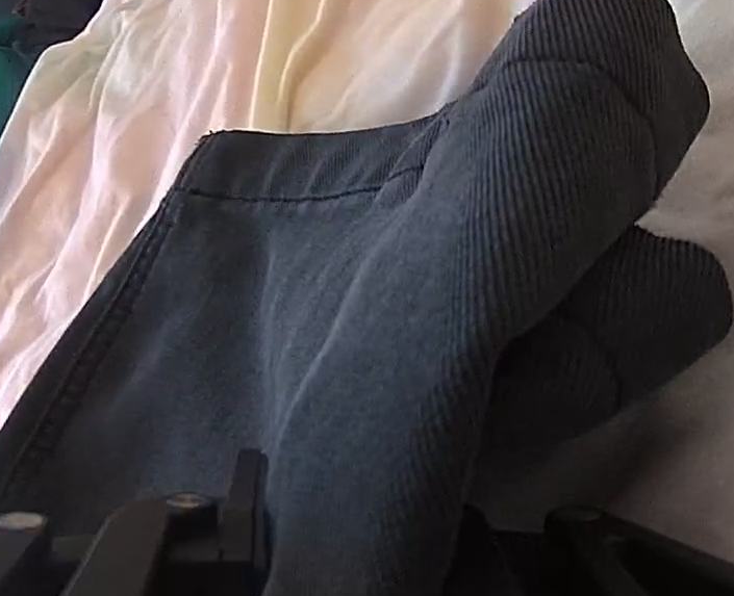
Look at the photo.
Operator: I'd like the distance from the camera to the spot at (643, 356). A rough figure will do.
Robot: ~4 in.
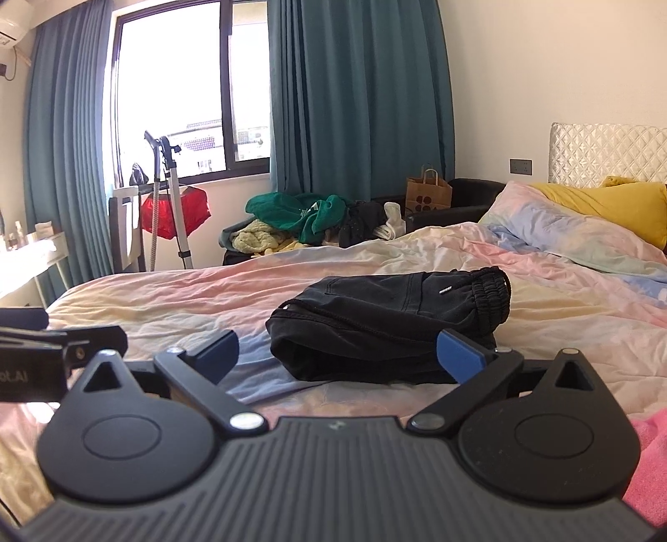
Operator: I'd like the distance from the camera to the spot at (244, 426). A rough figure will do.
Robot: ~2 in.
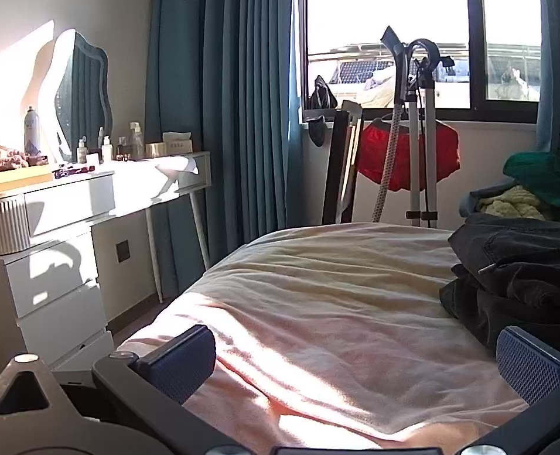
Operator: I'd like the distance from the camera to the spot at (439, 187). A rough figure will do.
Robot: ~70 in.
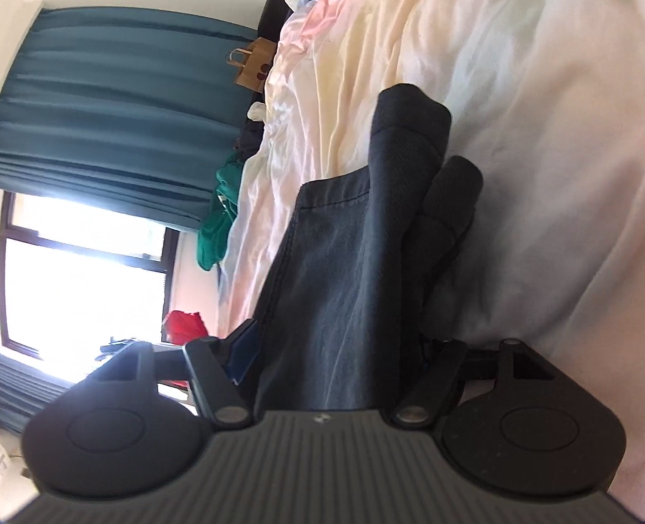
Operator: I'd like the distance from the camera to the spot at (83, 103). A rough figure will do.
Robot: ~47 in.
